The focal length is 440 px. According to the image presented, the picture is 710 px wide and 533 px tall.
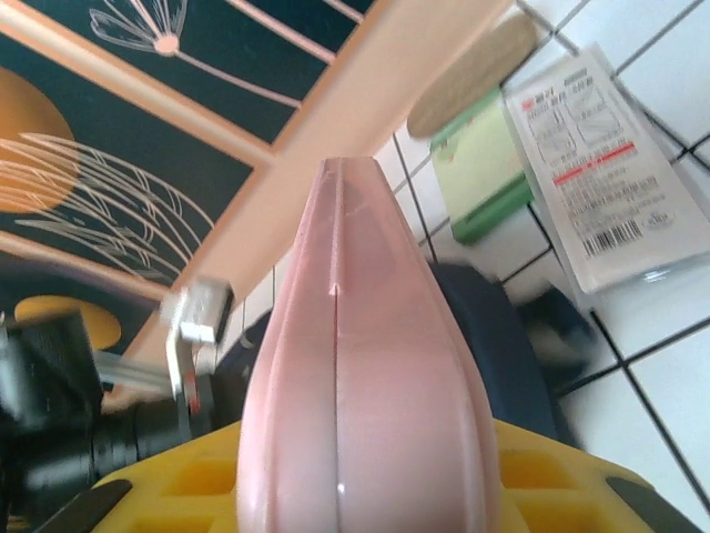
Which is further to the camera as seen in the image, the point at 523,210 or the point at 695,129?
the point at 523,210

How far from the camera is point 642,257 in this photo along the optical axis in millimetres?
267

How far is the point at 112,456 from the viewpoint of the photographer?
0.261 meters

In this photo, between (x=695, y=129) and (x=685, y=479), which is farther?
(x=695, y=129)

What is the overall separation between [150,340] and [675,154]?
90.1 centimetres

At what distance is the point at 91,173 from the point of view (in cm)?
60.5

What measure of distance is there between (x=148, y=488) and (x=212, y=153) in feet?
1.970

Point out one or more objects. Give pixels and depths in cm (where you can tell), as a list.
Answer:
- pouch (355, 332)
- green pack (483, 167): 39.2 cm
- red label (610, 156): 31.6 cm

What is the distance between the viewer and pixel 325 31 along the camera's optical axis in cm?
50.7

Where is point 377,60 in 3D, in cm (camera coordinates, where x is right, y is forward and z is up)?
(2.8, 53.4, 25.8)

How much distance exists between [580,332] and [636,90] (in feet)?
0.608

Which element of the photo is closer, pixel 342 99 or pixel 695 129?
pixel 695 129

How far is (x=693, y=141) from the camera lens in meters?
0.274

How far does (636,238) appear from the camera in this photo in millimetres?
276

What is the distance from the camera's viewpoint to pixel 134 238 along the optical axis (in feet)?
2.286

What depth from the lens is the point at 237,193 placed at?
656 mm

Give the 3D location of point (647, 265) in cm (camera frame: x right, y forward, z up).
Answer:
(17.8, 26.4, 0.3)

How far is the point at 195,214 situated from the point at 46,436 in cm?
45.8
